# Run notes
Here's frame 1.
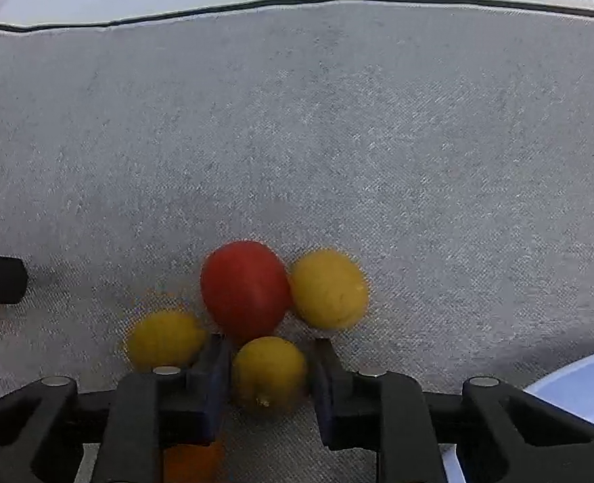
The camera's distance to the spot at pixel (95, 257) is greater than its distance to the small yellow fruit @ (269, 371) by 6.3 cm.
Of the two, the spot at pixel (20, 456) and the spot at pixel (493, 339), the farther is the spot at pixel (493, 339).
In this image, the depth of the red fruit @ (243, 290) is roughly 16.4 cm.
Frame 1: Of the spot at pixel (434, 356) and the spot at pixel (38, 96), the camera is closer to the spot at pixel (434, 356).
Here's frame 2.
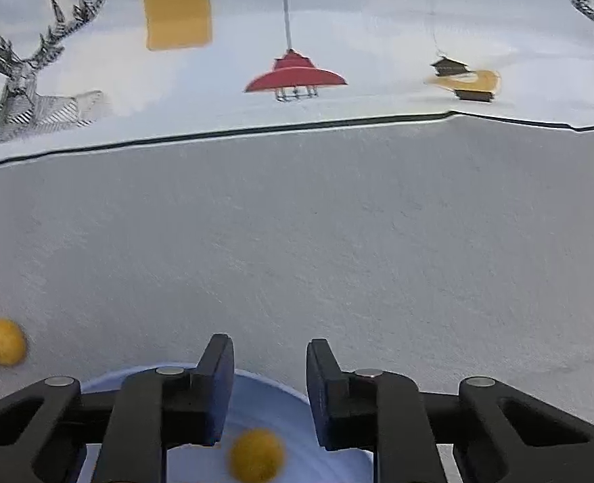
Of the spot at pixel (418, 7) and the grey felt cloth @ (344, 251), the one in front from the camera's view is the grey felt cloth @ (344, 251).
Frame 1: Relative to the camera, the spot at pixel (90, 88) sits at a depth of 23.6 cm.
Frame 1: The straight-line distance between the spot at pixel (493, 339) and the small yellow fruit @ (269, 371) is 8.3 cm.
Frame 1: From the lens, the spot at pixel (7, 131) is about 22.8 cm away.
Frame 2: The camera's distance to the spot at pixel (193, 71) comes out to 40.4 cm.
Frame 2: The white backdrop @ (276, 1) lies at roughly 41.7 cm from the camera.
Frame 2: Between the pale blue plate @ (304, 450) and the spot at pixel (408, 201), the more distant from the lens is the spot at pixel (408, 201).
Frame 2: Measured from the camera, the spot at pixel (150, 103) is 38.4 cm away.
